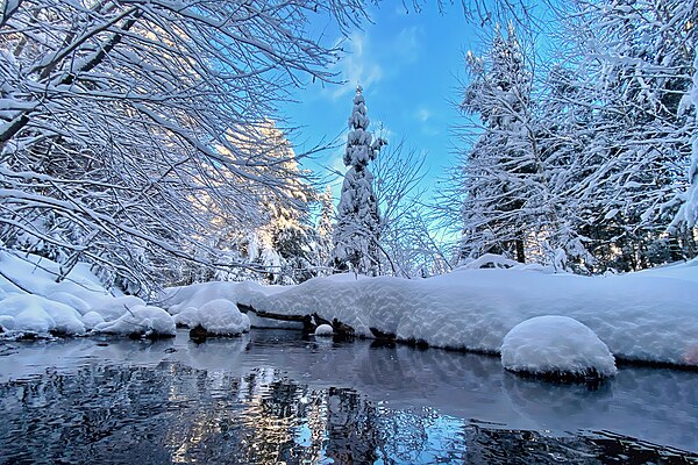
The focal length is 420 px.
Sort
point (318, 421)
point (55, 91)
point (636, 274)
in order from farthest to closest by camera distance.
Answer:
point (636, 274)
point (318, 421)
point (55, 91)

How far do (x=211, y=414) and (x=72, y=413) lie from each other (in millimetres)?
1102

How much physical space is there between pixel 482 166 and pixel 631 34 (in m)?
4.60

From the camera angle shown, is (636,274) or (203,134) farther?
(636,274)

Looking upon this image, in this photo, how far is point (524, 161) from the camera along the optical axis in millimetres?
12742

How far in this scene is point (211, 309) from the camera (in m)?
10.9

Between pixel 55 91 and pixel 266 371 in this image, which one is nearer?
pixel 55 91

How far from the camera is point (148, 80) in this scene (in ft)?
11.2

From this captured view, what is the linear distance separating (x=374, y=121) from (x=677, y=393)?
14648 millimetres

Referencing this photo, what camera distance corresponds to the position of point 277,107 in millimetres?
3482

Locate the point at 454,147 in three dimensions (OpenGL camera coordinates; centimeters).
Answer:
(350, 284, -1402)

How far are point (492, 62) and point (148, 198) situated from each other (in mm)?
13376

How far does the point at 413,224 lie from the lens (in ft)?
45.8

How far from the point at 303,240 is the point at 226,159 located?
22.7 m

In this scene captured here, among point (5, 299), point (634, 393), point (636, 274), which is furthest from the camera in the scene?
point (5, 299)

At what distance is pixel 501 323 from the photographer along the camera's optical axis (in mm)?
6781

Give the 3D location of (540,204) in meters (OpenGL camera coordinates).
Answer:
(5.28, 0.79, -11.66)

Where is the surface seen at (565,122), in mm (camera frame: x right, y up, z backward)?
(5481, 2777, -10664)

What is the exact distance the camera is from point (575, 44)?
35.6 feet

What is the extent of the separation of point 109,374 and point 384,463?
13.4ft

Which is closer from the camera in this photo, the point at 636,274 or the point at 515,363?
the point at 515,363

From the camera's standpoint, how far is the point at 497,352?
22.0 feet

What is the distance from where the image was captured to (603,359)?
4832 millimetres
